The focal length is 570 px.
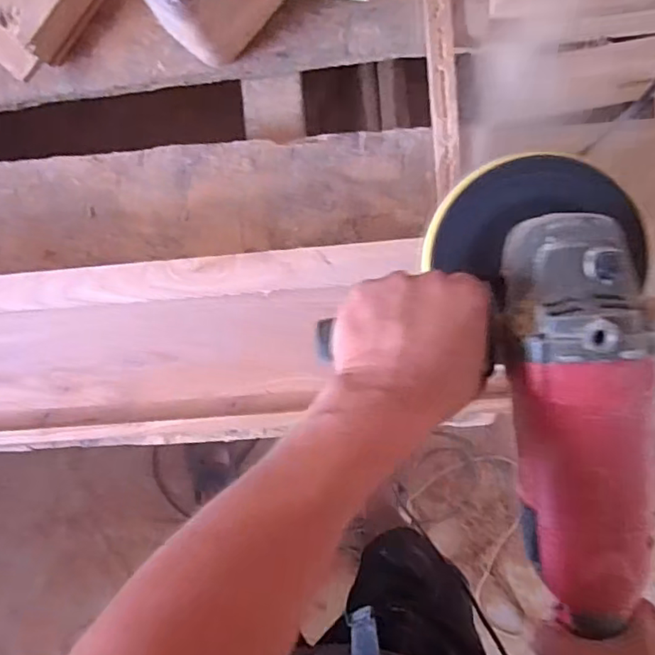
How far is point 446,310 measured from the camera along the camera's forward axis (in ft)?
1.136

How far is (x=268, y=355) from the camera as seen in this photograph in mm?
493

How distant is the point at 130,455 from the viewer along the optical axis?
133.6cm

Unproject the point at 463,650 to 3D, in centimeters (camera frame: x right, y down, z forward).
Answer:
(14.6, 35.2, 62.5)

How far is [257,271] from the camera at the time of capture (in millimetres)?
479

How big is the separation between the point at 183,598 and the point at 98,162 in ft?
1.547

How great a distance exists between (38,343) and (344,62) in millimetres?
401

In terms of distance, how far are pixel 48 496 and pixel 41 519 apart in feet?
0.275

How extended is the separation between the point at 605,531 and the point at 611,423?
0.237ft

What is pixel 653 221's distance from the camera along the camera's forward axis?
1161mm

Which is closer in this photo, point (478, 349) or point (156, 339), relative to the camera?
point (478, 349)

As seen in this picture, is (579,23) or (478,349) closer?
(478,349)

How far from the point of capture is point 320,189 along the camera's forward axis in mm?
570

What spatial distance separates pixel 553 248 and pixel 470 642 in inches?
19.23

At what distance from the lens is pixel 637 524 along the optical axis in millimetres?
374

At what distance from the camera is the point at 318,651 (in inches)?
21.01

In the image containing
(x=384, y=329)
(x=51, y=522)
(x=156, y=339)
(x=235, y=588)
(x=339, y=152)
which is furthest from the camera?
(x=51, y=522)

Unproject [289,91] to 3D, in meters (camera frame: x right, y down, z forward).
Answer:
(-0.042, -0.251, 0.603)

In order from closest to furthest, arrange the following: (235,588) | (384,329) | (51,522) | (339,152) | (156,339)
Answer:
(235,588) → (384,329) → (156,339) → (339,152) → (51,522)

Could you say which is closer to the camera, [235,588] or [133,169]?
[235,588]

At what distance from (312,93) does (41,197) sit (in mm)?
575

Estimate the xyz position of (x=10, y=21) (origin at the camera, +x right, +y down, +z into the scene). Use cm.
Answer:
(-29.1, -28.0, 50.7)

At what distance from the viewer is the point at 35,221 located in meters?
0.585
